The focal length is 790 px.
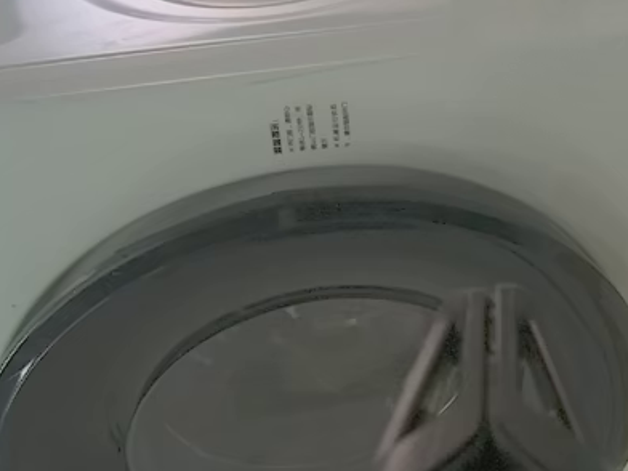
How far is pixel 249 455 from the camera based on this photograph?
0.66m

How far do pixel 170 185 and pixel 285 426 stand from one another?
0.815 feet

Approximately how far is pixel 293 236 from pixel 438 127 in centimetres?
10.7

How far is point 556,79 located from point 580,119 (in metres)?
0.03

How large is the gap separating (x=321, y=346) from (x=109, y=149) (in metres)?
0.21

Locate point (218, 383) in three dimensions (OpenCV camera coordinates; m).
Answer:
(-0.065, 0.105, 0.596)

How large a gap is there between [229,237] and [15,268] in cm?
13.2

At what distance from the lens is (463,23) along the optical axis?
0.47 meters

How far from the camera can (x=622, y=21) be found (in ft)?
1.47

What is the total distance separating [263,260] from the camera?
49.3cm

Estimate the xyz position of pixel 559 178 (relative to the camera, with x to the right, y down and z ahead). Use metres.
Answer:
(0.157, -0.036, 0.494)

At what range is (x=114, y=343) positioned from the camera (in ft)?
1.71

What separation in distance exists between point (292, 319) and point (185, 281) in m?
0.09

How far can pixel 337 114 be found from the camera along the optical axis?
1.538 ft

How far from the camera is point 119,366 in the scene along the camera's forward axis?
0.54 m

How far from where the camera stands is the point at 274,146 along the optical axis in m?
0.48

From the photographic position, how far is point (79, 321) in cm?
50.4

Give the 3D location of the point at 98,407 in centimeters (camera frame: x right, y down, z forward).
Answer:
(-13.4, 11.0, 55.4)
